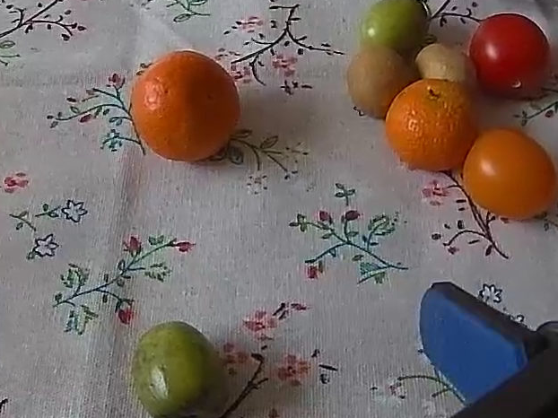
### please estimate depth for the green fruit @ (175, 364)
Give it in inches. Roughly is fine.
7in

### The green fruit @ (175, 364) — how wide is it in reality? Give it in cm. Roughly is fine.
3cm

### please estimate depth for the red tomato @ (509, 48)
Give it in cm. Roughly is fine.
25cm

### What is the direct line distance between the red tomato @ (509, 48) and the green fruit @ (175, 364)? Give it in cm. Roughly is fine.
18cm

